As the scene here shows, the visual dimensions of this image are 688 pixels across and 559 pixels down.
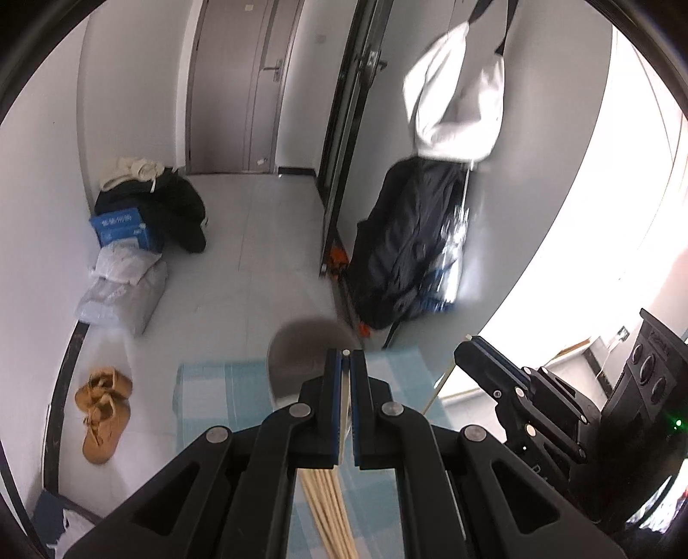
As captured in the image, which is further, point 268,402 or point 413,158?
point 413,158

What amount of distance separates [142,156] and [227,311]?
4.186 ft

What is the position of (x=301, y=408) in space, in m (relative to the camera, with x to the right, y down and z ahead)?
(-0.013, 0.036, 0.077)

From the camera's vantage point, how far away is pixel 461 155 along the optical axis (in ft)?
1.310

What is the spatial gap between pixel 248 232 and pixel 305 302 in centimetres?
63.0

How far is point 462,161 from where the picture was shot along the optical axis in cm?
45.4

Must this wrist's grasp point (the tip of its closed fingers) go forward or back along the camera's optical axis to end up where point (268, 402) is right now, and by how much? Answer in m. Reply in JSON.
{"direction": "forward", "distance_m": 0.249}

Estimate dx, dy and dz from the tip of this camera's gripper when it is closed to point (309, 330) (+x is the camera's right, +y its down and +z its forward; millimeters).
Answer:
(-38, 7, 168)

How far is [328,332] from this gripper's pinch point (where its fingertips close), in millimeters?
175

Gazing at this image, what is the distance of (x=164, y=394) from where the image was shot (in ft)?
2.254

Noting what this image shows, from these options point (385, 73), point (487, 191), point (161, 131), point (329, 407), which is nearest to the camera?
point (329, 407)

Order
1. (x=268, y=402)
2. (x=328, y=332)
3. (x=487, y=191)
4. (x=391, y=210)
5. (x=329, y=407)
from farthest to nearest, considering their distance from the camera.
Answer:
(x=391, y=210) → (x=487, y=191) → (x=268, y=402) → (x=328, y=332) → (x=329, y=407)

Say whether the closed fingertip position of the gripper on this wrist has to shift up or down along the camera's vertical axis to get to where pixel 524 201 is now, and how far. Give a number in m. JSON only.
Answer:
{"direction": "up", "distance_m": 0.194}

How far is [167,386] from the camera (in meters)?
0.711

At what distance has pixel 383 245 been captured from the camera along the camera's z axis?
538mm

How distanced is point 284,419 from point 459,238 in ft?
1.709

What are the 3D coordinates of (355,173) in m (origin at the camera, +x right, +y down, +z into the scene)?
(0.056, -0.559, 1.149)

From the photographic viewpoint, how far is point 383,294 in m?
0.598

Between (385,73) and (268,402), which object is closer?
(268,402)

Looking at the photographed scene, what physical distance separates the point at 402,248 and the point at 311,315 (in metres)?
0.643

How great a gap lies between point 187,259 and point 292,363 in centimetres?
118.4

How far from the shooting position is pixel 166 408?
65.6 centimetres

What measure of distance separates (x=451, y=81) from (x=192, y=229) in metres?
1.218

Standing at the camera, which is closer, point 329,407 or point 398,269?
point 329,407

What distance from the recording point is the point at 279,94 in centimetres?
170.3

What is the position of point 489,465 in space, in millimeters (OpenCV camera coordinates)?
(37, 44, 50)

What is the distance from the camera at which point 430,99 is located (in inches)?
13.90
